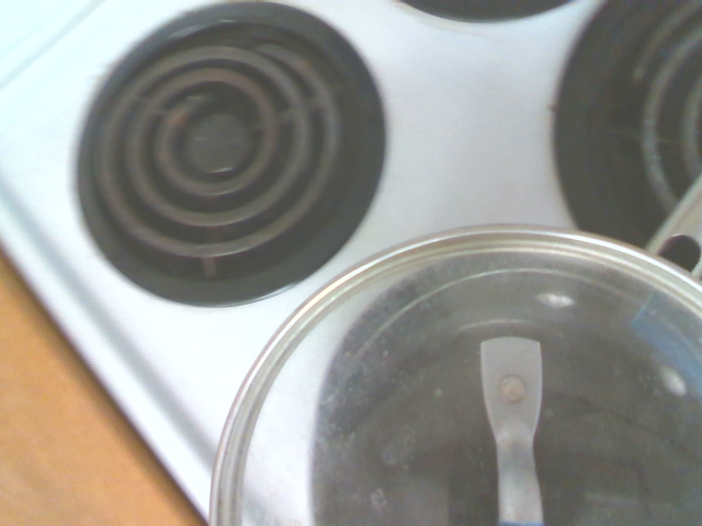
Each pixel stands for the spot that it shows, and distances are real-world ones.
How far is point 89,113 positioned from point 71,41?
5.6 cm

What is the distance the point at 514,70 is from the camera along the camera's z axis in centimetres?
37.9

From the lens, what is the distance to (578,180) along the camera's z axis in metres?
0.35

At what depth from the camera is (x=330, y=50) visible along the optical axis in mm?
387

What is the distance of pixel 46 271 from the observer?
38.0cm

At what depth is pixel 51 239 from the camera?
0.39 meters

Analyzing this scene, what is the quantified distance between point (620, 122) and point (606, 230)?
63mm

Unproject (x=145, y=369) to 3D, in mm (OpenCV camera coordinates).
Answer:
(-112, 61, 362)

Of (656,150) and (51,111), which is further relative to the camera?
(51,111)

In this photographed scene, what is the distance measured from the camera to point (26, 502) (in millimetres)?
348

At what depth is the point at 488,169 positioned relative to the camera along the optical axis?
1.208ft

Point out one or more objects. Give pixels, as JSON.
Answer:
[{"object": "lid", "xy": [439, 374]}]

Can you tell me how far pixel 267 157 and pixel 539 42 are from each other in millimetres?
167

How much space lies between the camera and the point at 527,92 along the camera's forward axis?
37.5cm

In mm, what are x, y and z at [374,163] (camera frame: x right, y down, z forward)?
(12, -52, 372)

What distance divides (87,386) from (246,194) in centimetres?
13.3
